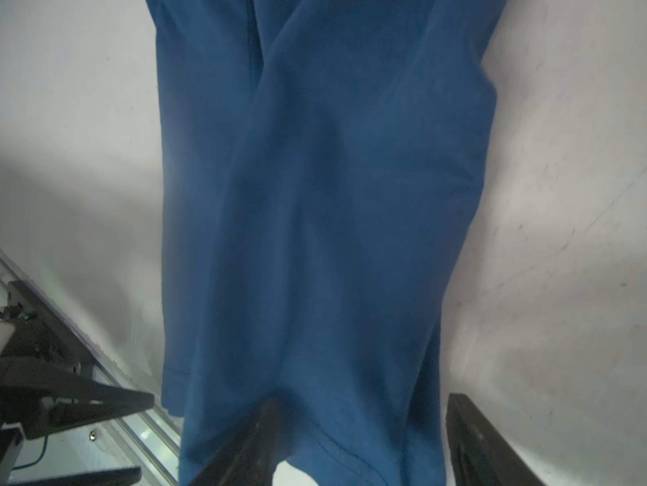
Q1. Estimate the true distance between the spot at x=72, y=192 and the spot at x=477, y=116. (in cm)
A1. The distance is about 33.5 cm.

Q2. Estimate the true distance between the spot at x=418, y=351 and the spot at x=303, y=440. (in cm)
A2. The distance is about 7.3 cm.

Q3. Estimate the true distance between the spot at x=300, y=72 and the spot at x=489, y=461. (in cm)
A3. The distance is about 13.1 cm.

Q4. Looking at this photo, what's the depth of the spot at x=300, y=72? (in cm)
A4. Depth: 11.1 cm.

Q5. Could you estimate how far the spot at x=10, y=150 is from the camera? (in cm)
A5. 32.8 cm or so.

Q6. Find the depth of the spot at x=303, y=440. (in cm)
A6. It's 12.9 cm away.

